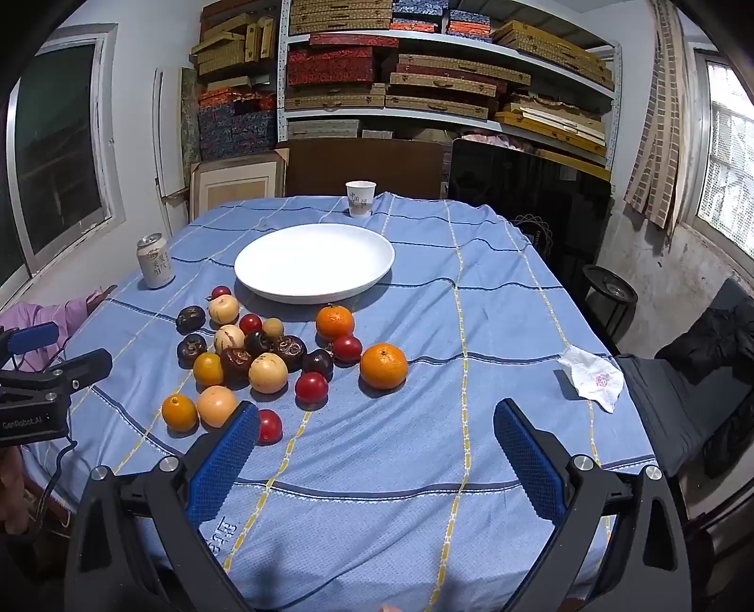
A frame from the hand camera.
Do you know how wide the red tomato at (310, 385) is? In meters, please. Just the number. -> 0.032
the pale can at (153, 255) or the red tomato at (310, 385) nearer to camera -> red tomato
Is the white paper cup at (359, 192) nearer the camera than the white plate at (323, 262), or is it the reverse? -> white plate
